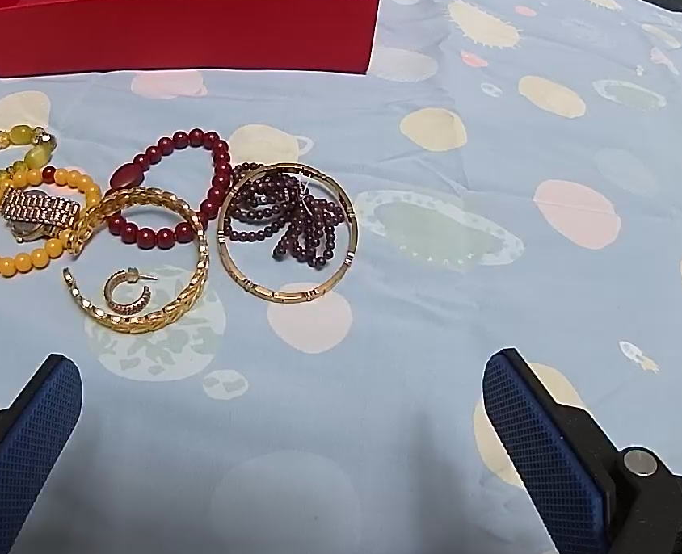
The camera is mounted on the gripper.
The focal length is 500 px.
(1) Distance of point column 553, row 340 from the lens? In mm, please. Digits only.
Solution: 182
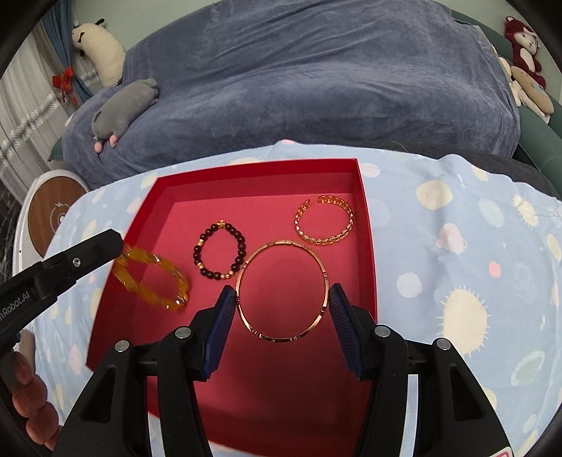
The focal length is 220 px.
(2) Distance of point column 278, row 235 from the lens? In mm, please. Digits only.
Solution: 220
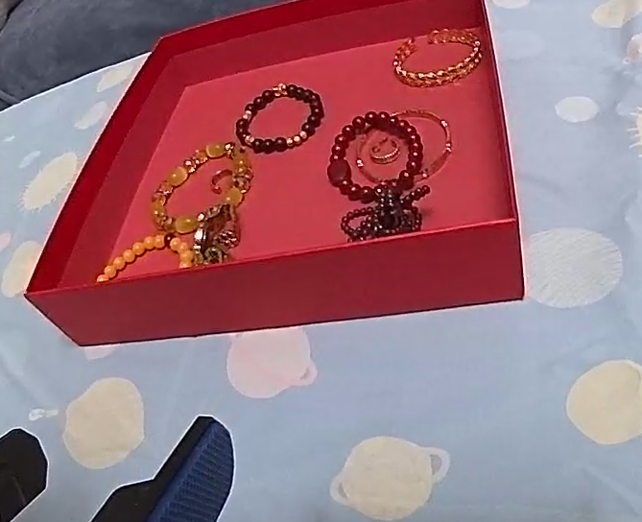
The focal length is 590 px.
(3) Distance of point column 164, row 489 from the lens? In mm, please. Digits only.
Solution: 82
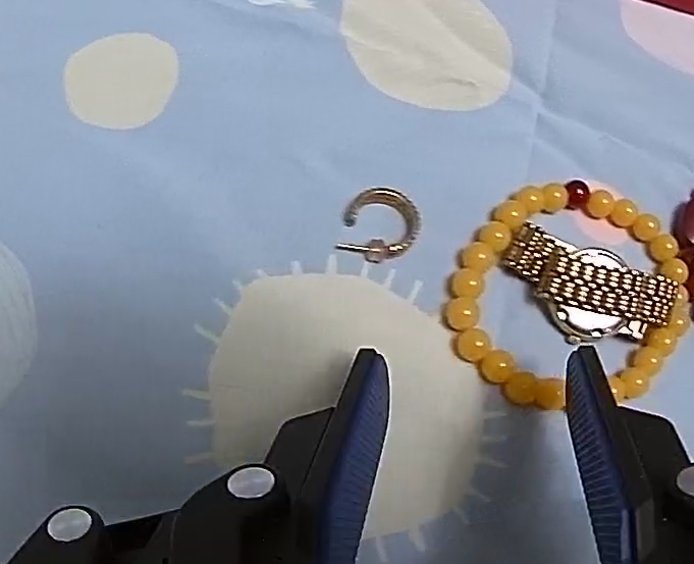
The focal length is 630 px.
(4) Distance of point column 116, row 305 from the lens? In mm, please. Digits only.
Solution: 139
